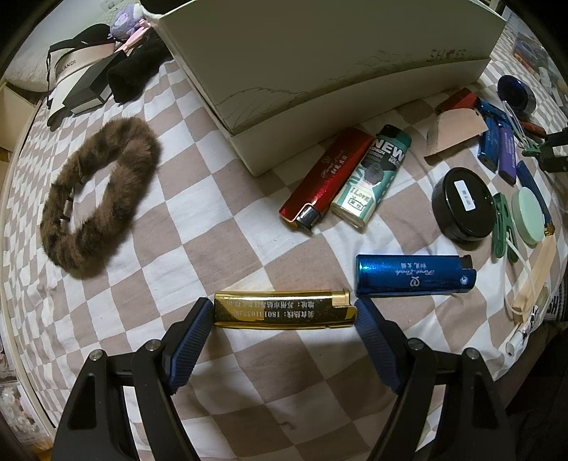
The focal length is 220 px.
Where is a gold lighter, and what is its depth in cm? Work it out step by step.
Position in the image: (280, 307)
Opposite edges: (284, 291), (284, 330)
Size in the image = 330 - 291 = 39 px
Physical size: about 2.1 cm
Distance from the camera = focal length * physical size / size in the image = 220 * 2.1 / 39 = 11.8 cm
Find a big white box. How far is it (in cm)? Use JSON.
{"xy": [319, 71], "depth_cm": 7.8}
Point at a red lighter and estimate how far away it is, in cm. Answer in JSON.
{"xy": [325, 179], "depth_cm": 12.0}
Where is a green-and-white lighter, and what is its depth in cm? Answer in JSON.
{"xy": [374, 174], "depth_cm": 11.6}
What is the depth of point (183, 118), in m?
0.159
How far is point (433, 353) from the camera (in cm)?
6.0
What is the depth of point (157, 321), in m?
0.122
